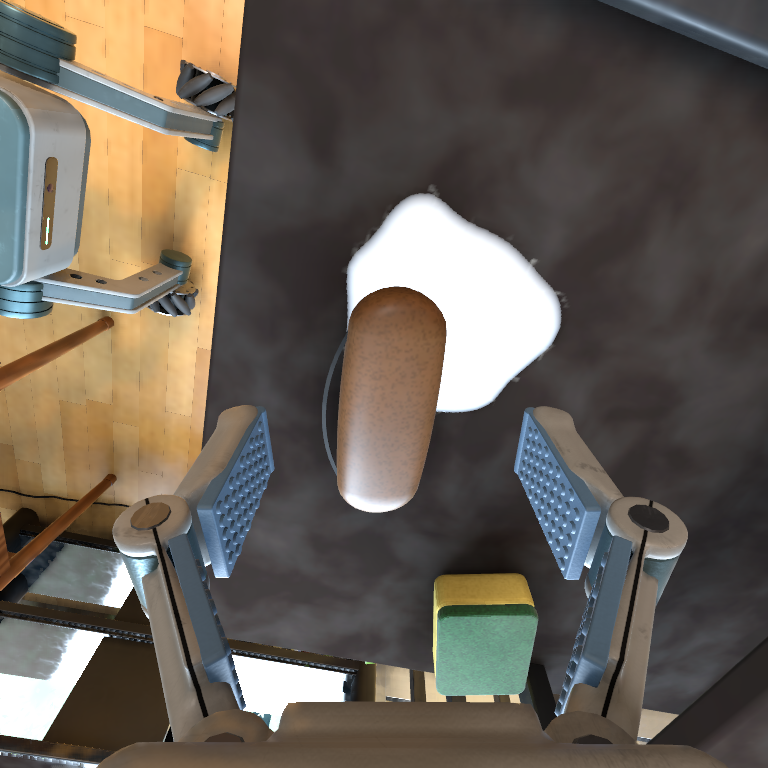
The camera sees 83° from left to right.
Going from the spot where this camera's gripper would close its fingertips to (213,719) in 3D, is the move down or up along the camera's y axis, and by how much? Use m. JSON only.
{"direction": "down", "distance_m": 0.026}

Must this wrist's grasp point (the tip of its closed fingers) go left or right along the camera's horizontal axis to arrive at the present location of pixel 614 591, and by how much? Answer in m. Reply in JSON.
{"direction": "right", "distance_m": 0.038}

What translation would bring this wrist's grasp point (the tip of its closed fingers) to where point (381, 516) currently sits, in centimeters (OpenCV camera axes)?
(-0.5, 6.6, 14.6)

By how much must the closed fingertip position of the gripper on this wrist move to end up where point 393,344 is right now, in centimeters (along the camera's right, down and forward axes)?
(0.1, -3.8, 5.7)

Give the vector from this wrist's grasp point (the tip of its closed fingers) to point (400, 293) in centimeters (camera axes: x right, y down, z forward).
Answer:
(0.4, -6.0, 5.6)

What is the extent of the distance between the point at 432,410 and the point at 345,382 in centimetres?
4.5

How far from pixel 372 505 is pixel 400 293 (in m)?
0.116

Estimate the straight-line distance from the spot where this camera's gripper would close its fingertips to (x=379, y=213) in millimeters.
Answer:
115

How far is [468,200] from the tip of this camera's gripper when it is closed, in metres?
0.122

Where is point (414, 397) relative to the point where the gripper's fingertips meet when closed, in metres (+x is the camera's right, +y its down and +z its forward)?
(0.011, -0.014, 0.070)

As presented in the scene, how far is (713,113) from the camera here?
0.579 ft

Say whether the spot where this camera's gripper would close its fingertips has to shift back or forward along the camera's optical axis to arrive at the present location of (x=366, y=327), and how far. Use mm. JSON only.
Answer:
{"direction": "forward", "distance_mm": 55}

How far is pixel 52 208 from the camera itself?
569 mm

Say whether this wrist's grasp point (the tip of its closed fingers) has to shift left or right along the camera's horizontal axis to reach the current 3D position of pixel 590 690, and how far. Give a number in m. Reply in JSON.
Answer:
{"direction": "right", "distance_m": 0.030}

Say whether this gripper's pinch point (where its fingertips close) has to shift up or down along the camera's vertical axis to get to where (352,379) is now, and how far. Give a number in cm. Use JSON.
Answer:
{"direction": "up", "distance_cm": 2.2}

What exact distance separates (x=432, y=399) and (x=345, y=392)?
4.2cm

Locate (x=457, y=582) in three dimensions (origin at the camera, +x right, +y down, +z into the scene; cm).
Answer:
(5.1, 13.7, 29.8)

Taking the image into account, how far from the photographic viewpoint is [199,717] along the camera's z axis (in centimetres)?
6.7

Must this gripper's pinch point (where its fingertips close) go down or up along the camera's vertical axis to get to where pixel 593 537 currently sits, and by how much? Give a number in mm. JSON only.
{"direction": "down", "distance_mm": 17}

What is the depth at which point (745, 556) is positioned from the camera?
0.295m
